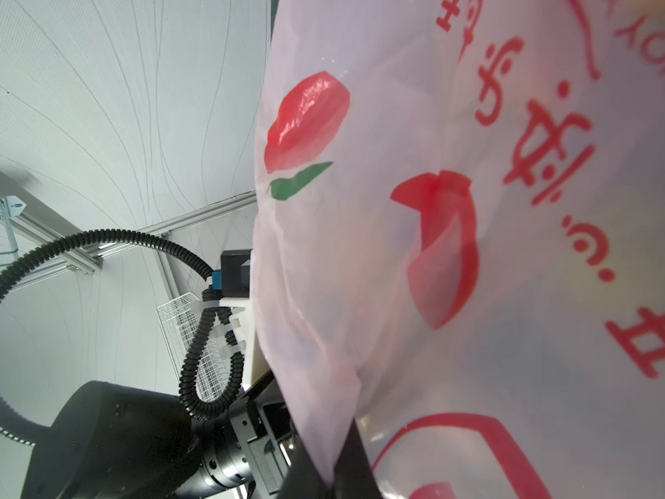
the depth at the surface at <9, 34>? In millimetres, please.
From the lens, the surface at <9, 34> is about 351 millimetres away.
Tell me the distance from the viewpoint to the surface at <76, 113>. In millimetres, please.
Looking through the camera, the surface at <76, 113> is about 476 millimetres away.
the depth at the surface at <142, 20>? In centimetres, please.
Along the camera's viewing axis, the surface at <142, 20> is 42.2 centimetres out.
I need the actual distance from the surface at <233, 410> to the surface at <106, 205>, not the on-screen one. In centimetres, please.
The estimated distance from the surface at <106, 205> to the surface at <233, 410> is 76.0 centimetres.
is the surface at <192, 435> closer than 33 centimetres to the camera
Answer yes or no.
yes
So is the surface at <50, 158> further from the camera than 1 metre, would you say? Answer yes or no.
no
